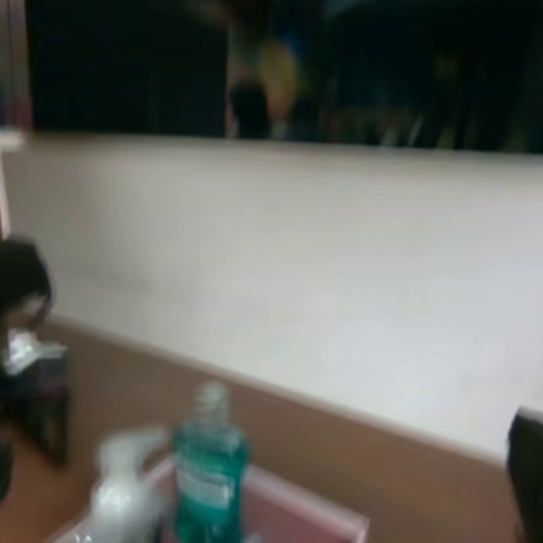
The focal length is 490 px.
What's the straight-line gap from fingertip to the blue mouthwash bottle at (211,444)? About 37.0 centimeters.
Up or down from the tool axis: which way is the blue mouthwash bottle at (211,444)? Down.
